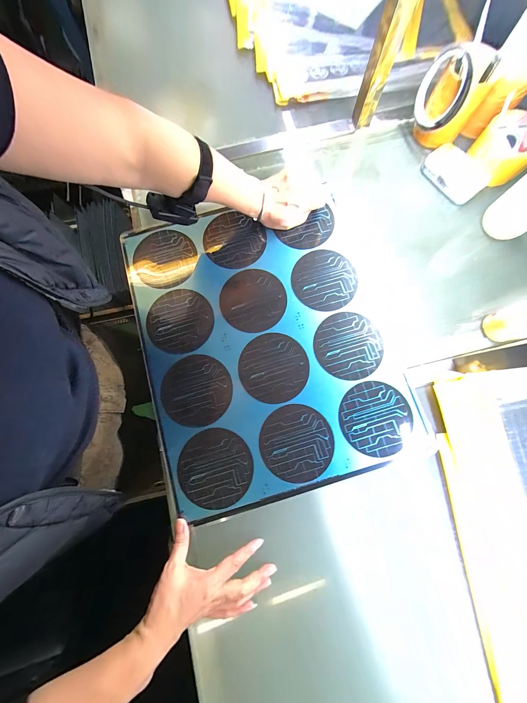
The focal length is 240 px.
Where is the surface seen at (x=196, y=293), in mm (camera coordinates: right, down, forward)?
(-117, -102, 430)

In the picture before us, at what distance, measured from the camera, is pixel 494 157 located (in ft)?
1.390

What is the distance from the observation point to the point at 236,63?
0.576 m

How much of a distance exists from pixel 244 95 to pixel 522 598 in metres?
1.094

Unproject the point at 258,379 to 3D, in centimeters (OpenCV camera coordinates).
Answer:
(-0.8, 4.5, 40.0)

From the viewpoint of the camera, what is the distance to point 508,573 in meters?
0.357

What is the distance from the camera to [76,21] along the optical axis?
55.38 inches

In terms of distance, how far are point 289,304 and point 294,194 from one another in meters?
0.183

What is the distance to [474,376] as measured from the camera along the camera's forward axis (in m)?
0.380

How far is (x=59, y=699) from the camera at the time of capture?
22.7 centimetres

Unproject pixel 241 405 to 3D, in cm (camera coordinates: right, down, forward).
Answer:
(-3.6, 8.6, 39.3)

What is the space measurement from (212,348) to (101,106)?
0.293m

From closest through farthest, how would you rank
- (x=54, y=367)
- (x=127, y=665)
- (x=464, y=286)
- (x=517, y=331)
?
1. (x=54, y=367)
2. (x=127, y=665)
3. (x=517, y=331)
4. (x=464, y=286)

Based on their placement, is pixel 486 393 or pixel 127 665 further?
pixel 486 393

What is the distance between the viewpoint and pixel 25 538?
0.540ft

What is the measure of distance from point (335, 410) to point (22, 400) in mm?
364

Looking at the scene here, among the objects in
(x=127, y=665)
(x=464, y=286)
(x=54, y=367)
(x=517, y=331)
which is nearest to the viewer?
(x=54, y=367)

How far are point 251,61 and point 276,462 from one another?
0.784 meters

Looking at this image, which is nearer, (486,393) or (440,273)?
(486,393)

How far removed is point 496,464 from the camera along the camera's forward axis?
0.376 meters

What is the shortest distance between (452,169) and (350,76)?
0.929 feet

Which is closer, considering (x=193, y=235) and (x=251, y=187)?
(x=251, y=187)

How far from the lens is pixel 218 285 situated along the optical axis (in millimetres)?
433
